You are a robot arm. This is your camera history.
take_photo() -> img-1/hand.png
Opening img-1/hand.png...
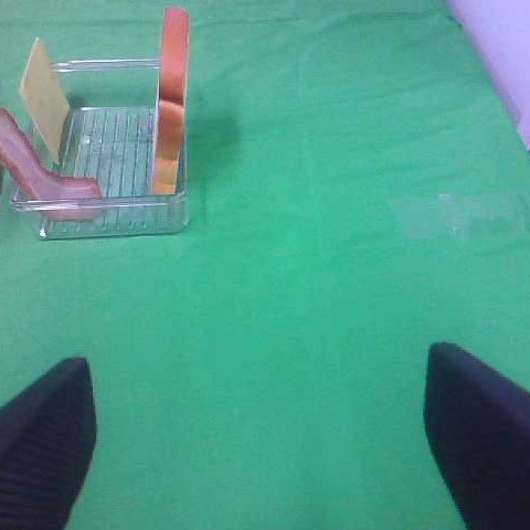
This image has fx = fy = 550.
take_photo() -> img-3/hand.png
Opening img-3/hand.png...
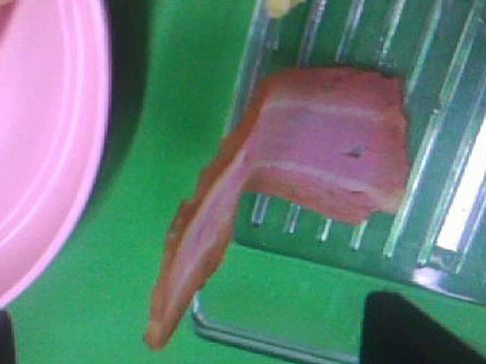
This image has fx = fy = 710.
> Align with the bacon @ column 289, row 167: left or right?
right
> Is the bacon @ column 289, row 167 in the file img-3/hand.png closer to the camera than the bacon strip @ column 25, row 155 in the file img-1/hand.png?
yes
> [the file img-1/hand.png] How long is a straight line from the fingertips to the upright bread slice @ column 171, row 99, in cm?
approx. 32.8 centimetres
